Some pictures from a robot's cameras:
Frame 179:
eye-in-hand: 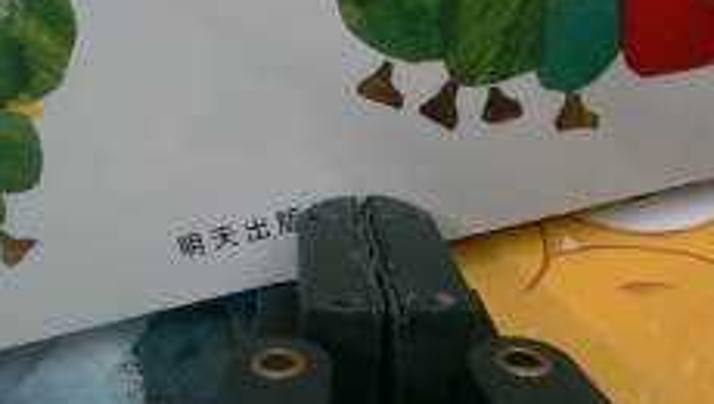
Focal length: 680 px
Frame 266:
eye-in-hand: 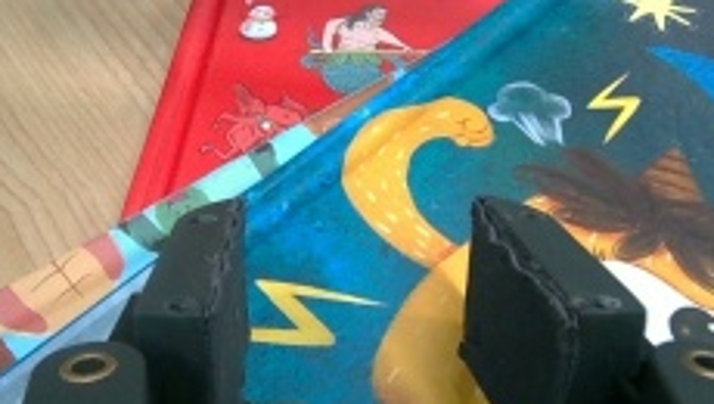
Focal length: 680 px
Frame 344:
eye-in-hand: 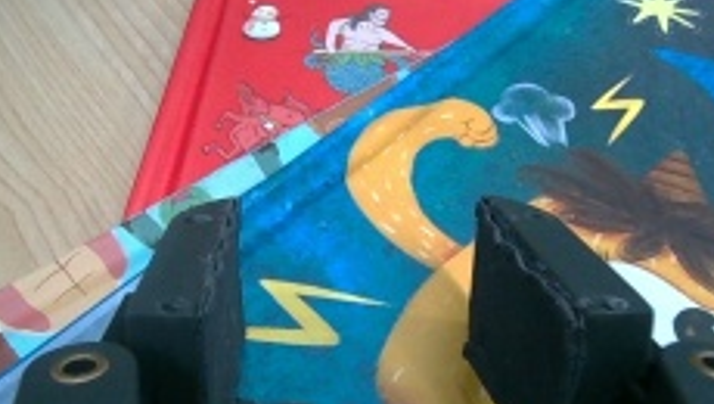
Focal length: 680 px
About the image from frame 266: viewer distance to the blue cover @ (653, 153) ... 135 millimeters.
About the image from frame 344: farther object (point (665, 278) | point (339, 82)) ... Point (339, 82).
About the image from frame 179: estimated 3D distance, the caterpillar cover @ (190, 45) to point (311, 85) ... 19 millimeters.
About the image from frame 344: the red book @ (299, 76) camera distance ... 168 millimeters.
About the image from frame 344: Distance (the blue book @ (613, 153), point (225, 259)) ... 85 millimeters.
